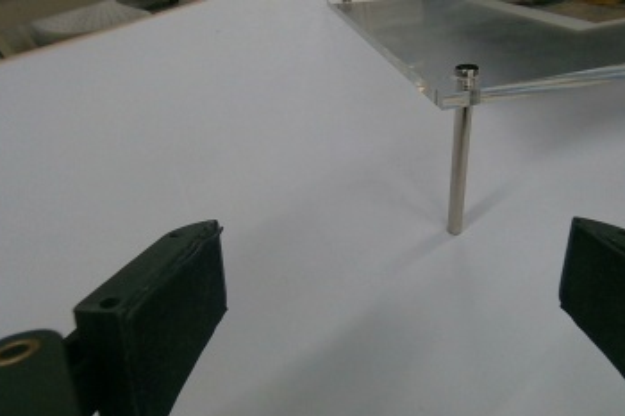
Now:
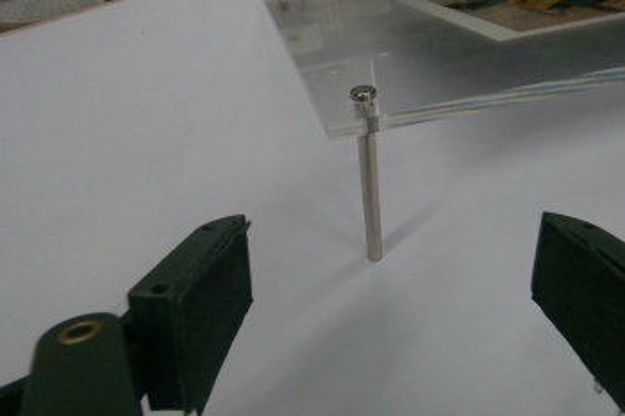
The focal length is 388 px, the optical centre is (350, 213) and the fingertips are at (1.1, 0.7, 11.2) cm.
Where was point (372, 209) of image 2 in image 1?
[459, 182]
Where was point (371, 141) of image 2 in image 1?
[469, 115]
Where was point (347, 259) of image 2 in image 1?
[426, 233]
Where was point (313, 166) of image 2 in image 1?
[388, 151]
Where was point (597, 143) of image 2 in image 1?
out of view
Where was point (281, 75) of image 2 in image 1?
[351, 70]
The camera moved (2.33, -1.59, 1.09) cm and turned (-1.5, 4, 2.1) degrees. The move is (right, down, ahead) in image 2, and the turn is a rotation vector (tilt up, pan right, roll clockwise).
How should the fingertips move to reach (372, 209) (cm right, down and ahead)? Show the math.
In image 1: (459, 182)
Lens distortion: small
Corrected for the turn = (459, 182) rotated by (1.5, -4, -2.1) degrees = (429, 169)
Parallax in x = 429 - 372 = 57 px
Pixels from centre = 429 - 350 = 79 px
Depth = (focal length · move right - pixels from centre · move ahead) / parallax = (388 · 2.33 - 79 · 1.09) / 57 = (904.04 - 86.11) / 57 = 817.93 / 57 = 14.3 cm
Right of the camera = (x - centre x) · depth / focal length = (372 - 350) · 14.3 / 388 = 0.8 cm
Down from the camera = (y - centre y) · depth / focal length = (209 - 213) · 14.3 / 388 = -0.1 cm
Offset = (right, down, depth) - fingertips = (0.8, -0.1, 14.3) - (1.1, 0.7, 11.2) = (-0.3, -0.8, 3.1) cm
If I closed now, would that point be between the fingertips? no
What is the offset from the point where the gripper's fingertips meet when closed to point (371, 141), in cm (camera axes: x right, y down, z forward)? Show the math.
In image 1: (469, 115)
Lens distortion: small
Corrected for the turn = (469, 115) rotated by (1.5, -4, -2.1) degrees = (437, 102)
Parallax in x = 437 - 371 = 66 px
Pixels from centre = 437 - 350 = 87 px
Depth = (focal length · move right - pixels from centre · move ahead) / parallax = (388 · 2.33 - 87 · 1.09) / 66 = (904.04 - 94.83) / 66 = 809.21 / 66 = 12.3 cm
Right of the camera = (x - centre x) · depth / focal length = (371 - 350) · 12.3 / 388 = 0.7 cm
Down from the camera = (y - centre y) · depth / focal length = (141 - 213) · 12.3 / 388 = -2.3 cm
Offset = (right, down, depth) - fingertips = (0.7, -2.3, 12.3) - (1.1, 0.7, 11.2) = (-0.4, -3.0, 1.1) cm
If I closed now, would that point be between the fingertips? no
